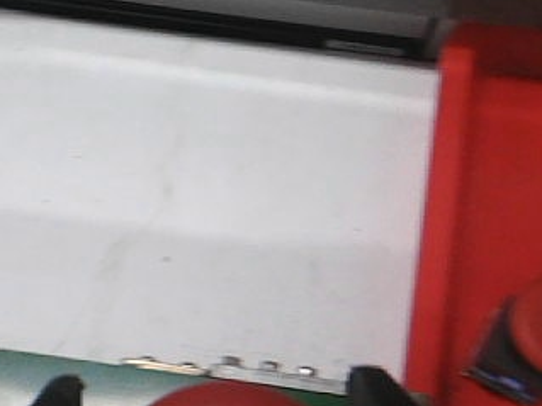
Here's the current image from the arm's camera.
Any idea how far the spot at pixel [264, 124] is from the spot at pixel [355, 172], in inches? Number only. 2.0
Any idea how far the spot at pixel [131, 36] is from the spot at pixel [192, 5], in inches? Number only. 1.4
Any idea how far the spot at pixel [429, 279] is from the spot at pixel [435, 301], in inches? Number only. 0.4
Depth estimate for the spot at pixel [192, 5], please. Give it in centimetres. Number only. 42.2
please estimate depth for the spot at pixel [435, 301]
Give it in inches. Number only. 13.8
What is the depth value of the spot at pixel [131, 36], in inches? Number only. 16.9
